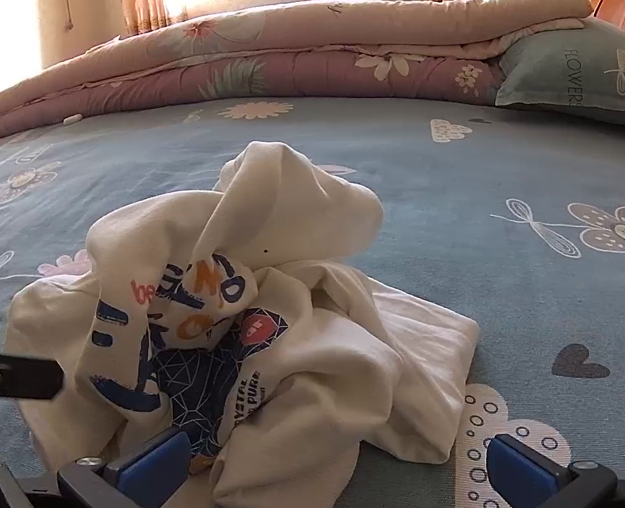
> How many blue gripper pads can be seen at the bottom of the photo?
There are two blue gripper pads.
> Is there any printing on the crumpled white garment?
Yes, there is.
> Please identify which of the point at (611, 237) and the point at (284, 403) is nearest the camera.
The point at (284, 403)
> Tell me: the folded pink floral quilt at (263, 64) or the blue-green sheet at (572, 299), which is nearer the camera?
The blue-green sheet
> I need the actual distance from the blue-green sheet at (572, 299) to the grey-green pillow at (597, 75), not the on-screen one. (in centimetres) A rough figure will do.
64 centimeters
> What's the depth of the grey-green pillow at (597, 75) in this frame in centimetres? A rough figure will do.
72 centimeters
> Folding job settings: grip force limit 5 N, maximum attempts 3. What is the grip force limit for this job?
The grip force limit is 5 N.
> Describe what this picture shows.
A crumpled white garment with a colourful print lies on a blue-green floral bed sheet between gripper fingers, with a folded pink quilt and a green pillow behind it.
